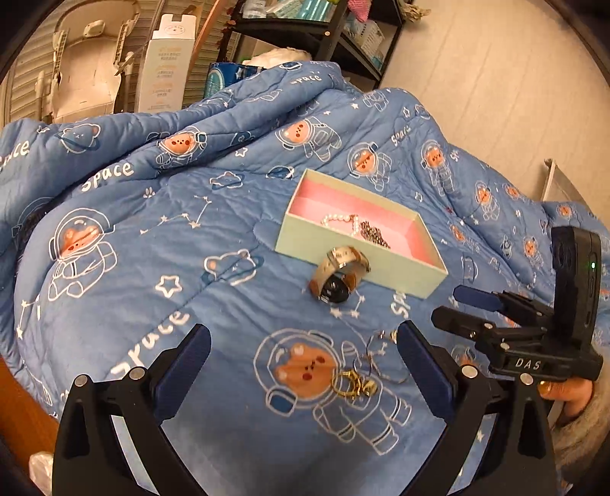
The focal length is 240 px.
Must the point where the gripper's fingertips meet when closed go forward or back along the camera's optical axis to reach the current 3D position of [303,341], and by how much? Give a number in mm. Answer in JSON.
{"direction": "forward", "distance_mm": 46}

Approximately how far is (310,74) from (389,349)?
527 millimetres

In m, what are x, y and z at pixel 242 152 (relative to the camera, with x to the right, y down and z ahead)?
(-0.103, -0.173, 0.351)

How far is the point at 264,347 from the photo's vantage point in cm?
16.1

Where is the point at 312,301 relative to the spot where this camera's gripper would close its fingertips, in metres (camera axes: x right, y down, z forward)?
(0.007, 0.007, 0.084)

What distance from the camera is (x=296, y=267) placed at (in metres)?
0.24

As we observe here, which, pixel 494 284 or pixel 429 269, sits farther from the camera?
pixel 494 284

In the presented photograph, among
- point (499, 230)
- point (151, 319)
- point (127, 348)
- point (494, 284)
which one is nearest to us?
point (127, 348)

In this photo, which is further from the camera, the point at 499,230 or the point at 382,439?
the point at 499,230

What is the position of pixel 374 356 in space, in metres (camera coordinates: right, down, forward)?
(0.061, 0.087, 0.185)

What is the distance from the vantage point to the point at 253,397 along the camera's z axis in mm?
129

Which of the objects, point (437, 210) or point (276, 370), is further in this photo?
point (437, 210)

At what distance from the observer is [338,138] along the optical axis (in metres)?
0.38

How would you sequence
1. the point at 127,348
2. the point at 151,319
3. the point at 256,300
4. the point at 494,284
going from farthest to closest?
the point at 494,284 > the point at 256,300 > the point at 151,319 > the point at 127,348

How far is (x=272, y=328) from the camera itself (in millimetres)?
177

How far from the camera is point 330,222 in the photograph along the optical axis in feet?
1.09

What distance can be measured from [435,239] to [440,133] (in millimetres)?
286

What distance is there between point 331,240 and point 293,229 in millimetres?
39

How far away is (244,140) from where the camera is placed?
0.35 m

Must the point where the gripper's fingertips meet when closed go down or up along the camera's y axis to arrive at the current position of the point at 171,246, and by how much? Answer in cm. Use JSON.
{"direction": "up", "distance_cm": 4.4}

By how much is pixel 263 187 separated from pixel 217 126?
0.408 feet

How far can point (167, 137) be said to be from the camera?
10.78 inches

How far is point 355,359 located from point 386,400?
1.76 inches

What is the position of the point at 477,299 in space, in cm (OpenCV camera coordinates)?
(18.1, 4.4, 19.3)

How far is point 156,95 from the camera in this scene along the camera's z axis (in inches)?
14.49

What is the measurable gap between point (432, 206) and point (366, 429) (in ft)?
1.67

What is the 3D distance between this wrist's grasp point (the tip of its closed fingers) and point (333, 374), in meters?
0.07
